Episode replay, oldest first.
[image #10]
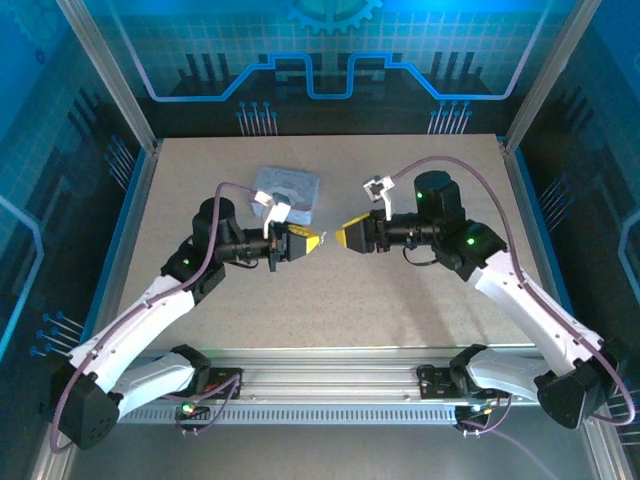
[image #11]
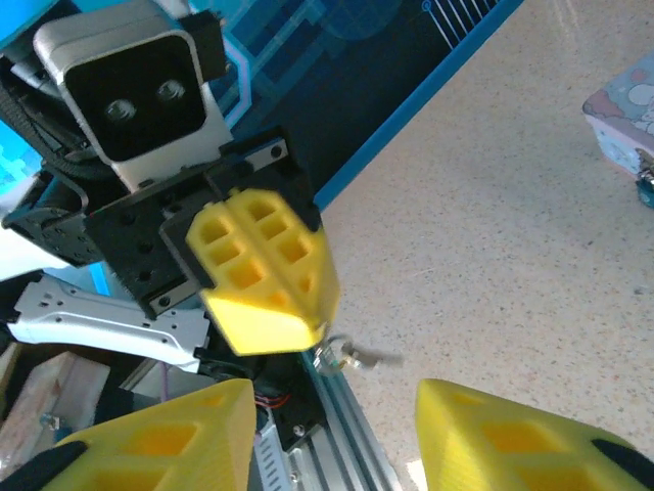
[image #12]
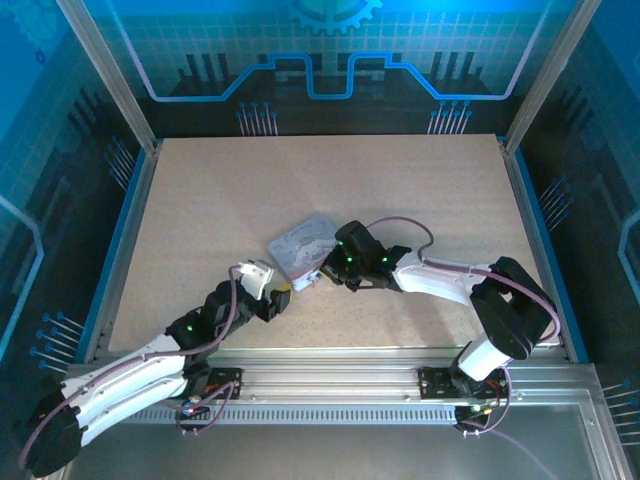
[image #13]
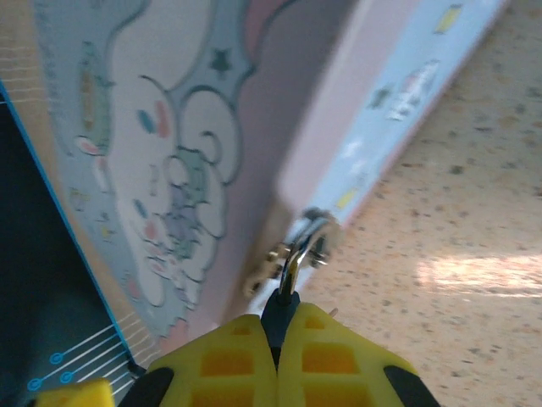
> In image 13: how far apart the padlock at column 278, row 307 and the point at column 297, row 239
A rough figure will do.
2 cm
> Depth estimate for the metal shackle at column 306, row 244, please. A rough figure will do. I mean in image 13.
10 cm
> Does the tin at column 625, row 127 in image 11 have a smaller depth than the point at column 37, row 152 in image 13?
yep
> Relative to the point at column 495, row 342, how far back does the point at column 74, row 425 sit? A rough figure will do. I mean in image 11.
27 cm
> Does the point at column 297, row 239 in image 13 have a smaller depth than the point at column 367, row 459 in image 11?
yep
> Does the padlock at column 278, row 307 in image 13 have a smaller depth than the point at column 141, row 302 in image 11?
yep
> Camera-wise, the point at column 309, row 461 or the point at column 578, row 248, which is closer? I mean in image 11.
the point at column 578, row 248
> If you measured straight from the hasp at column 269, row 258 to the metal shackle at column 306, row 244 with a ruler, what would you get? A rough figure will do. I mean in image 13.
1 cm
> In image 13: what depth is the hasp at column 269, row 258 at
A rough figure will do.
9 cm
